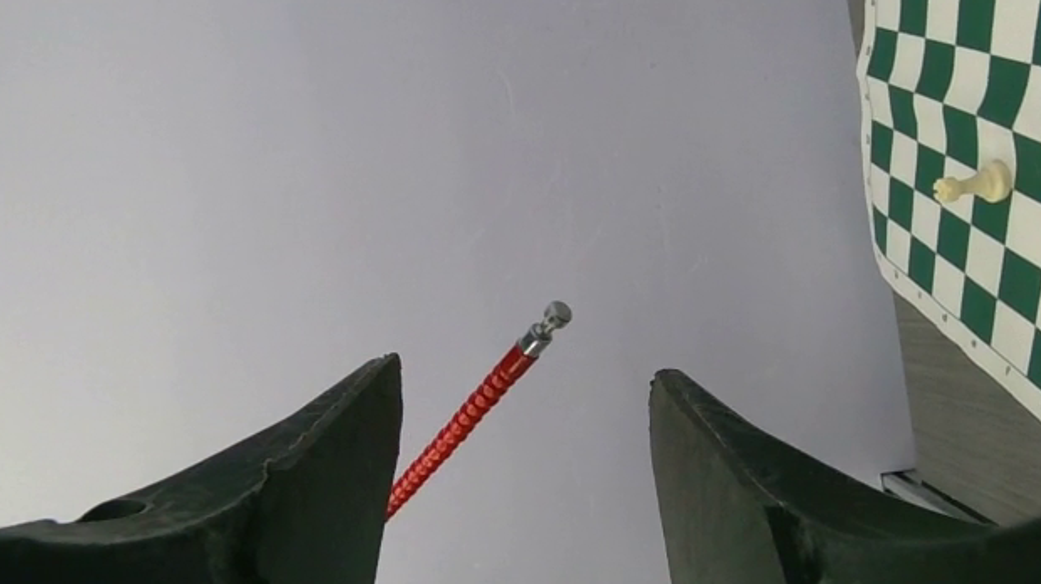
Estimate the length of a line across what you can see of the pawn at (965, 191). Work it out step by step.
Actual size ≈ 4.3 cm
Edges: (938, 201), (1011, 175)
Size in the image = sqrt((1011 - 938)^2 + (201 - 175)^2) = 77 px
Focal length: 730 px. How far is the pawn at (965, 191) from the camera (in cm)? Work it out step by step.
Distance from the camera = focal length * actual size / size in the image = 730 * 4.3 / 77 = 40.8 cm
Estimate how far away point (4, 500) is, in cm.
72.4
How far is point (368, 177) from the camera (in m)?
0.696
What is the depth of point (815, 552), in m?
0.063
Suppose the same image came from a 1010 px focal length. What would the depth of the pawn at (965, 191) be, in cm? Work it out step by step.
Distance from the camera = focal length * actual size / size in the image = 1010 * 4.3 / 77 = 56.4 cm
